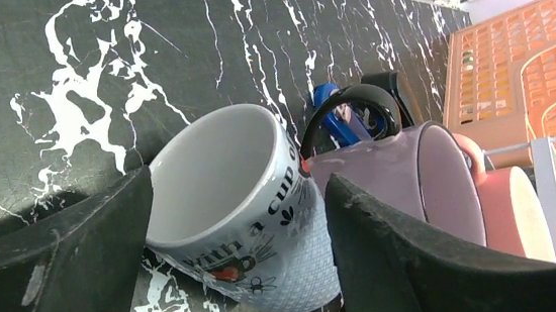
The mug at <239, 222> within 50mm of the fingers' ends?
Yes.
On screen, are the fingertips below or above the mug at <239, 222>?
Above.
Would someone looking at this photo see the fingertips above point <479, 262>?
Yes.
